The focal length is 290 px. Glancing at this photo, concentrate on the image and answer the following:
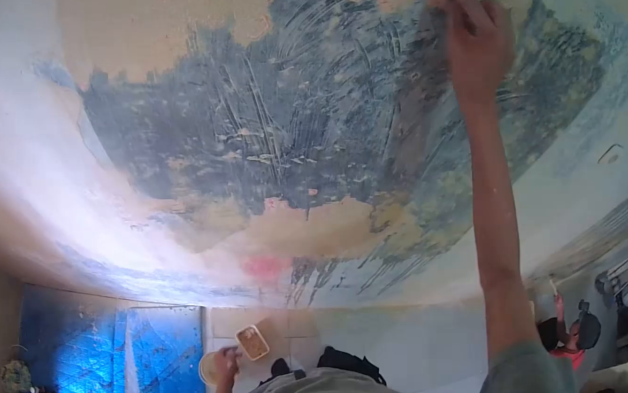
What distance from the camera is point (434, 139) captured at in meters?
0.46

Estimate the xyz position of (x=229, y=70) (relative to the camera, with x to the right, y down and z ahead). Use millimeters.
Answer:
(-105, -163, 333)

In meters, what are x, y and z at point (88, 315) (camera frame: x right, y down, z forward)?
(-1.331, 0.669, 1.206)

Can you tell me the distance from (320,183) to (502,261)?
13.84 inches

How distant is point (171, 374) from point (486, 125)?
1.60 meters

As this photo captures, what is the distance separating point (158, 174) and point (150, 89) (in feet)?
0.66

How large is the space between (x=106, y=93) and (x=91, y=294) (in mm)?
1591

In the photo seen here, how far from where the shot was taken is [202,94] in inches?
14.14

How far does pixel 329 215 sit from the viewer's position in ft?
2.14

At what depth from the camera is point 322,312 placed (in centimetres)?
144.4

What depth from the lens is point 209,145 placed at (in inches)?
17.39

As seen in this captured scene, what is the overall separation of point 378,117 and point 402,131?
0.05m

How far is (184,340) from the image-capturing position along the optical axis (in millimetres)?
1253

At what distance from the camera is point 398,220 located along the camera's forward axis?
2.230ft

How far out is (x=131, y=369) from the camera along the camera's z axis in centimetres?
110.6

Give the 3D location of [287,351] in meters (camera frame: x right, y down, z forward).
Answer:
(-0.131, 0.780, 1.308)

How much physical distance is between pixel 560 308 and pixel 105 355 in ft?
8.87

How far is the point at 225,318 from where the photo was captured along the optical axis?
1.36 metres
